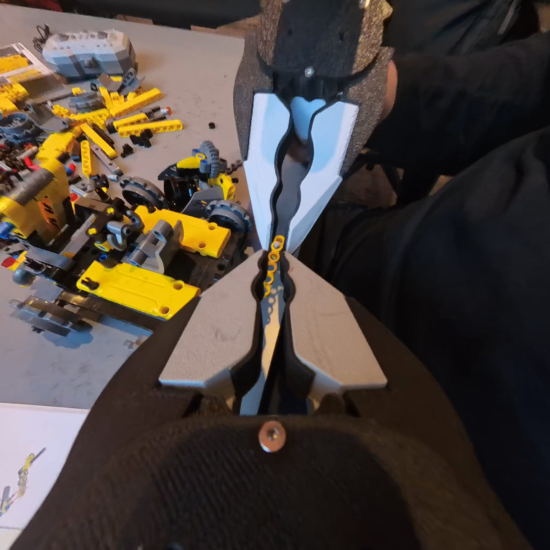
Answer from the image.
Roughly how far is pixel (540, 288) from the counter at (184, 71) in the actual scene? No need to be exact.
0.47 metres
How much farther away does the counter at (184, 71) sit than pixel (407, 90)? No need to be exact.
0.12 metres
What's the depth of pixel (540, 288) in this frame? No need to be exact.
0.11 metres
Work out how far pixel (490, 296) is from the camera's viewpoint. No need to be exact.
0.12 metres
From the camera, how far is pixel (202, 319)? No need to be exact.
0.08 metres
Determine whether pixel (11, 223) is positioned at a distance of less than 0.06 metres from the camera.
No
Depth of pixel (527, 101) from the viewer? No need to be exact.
0.22 metres
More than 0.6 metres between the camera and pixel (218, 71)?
No
